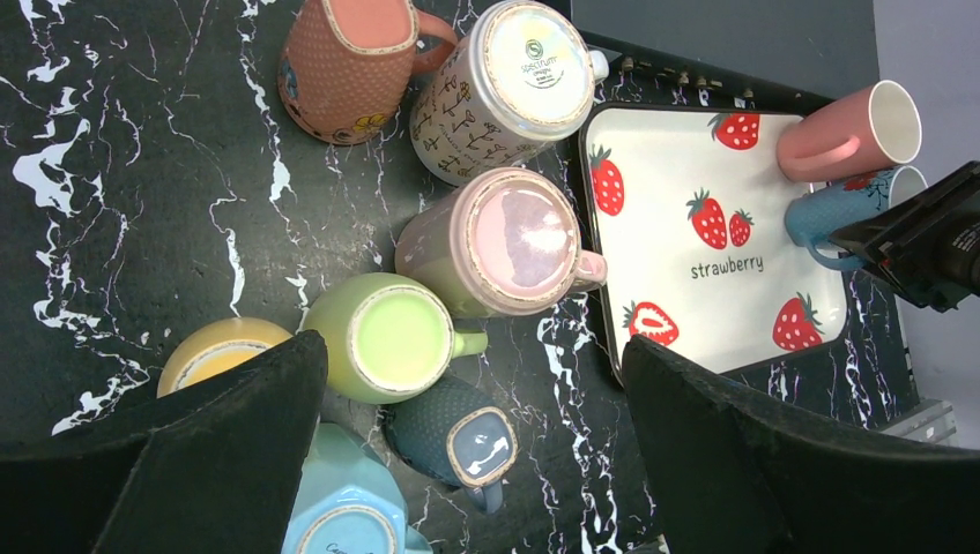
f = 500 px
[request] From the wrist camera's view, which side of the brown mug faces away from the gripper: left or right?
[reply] Left
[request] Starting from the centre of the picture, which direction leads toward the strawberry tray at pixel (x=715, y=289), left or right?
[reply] Right
